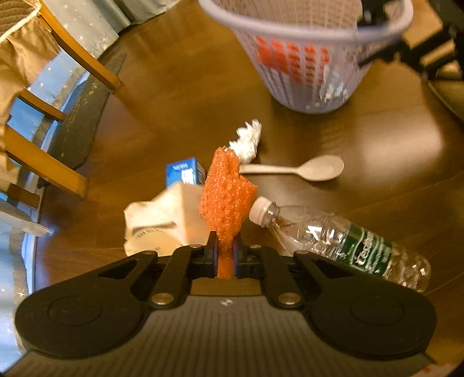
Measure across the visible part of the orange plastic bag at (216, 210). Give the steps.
Real size ≈ 3.1 cm
Opposite edges: (200, 206), (244, 219)
Size in pixels = √((244 - 200)² + (219 - 206)²) = 46 px
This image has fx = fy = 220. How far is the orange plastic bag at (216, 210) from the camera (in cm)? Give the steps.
Depth = focal length · real size / size in pixels = 220 · 3.1 / 46 = 14.8 cm
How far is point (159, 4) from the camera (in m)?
0.846
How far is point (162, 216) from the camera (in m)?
0.216
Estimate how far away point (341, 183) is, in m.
0.260
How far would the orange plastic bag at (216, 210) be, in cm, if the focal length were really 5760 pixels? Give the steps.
Depth = focal length · real size / size in pixels = 5760 · 3.1 / 46 = 388.2 cm
